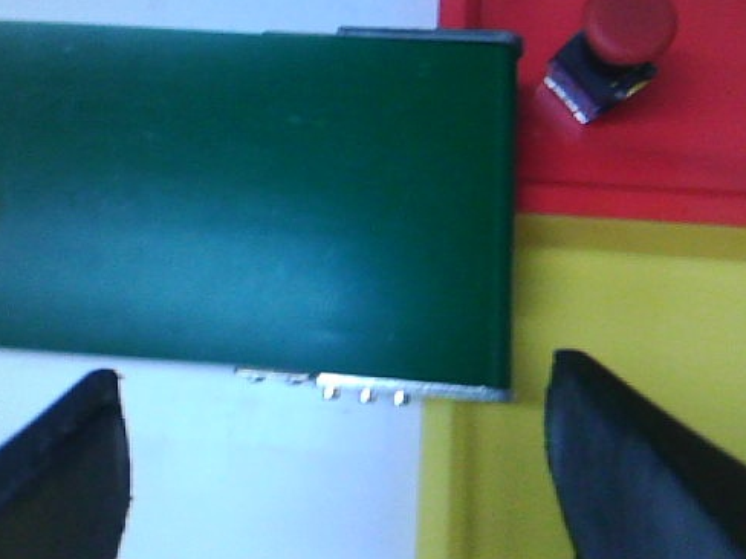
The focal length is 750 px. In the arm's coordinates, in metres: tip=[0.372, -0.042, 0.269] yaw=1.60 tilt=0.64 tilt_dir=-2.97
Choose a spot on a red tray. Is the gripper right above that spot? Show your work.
Red tray: pixel (719, 142)
Spot straight below the gripper: (398, 422)
Offset right in the image ≈ 0.165 m
Offset up in the image ≈ 0.128 m
Image right, in the arm's axes = (cos(yaw), sin(yaw)) = (cos(1.60), sin(1.60)) = (-0.029, 1.000)
Image up, in the arm's axes = (-sin(yaw), cos(yaw)) = (-1.000, -0.029)
Move = offset right * image right + offset up * image up = 0.165 * (-0.029, 1.000) + 0.128 * (-1.000, -0.029) = (-0.133, 0.161) m
Goal = tip + move = (0.372, -0.042) + (-0.133, 0.161) = (0.239, 0.119) m
Length of the move = sqrt((-0.133)^2 + 0.161^2) = 0.209 m
Lined up (within 0.02 m)? 0.209 >= 0.02, so no
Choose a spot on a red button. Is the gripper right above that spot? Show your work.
Red button: pixel (630, 16)
Spot straight below the gripper: (398, 422)
Offset right in the image ≈ 0.107 m
Offset up in the image ≈ 0.159 m
Image right, in the arm's axes = (cos(yaw), sin(yaw)) = (cos(1.60), sin(1.60)) = (-0.029, 1.000)
Image up, in the arm's axes = (-sin(yaw), cos(yaw)) = (-1.000, -0.029)
Move = offset right * image right + offset up * image up = 0.107 * (-0.029, 1.000) + 0.159 * (-1.000, -0.029) = (-0.162, 0.102) m
Goal = tip + move = (0.372, -0.042) + (-0.162, 0.102) = (0.210, 0.060) m
Length of the move = sqrt((-0.162)^2 + 0.102^2) = 0.191 m
Lined up (within 0.02 m)? 0.191 >= 0.02, so no
